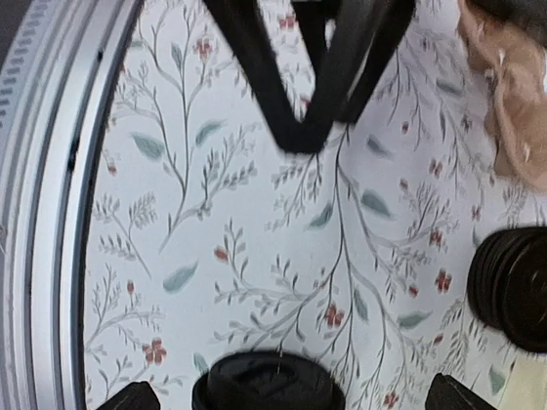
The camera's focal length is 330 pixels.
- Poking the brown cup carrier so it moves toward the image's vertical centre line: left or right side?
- Right.
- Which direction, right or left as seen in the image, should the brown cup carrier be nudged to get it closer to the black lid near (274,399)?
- Left.
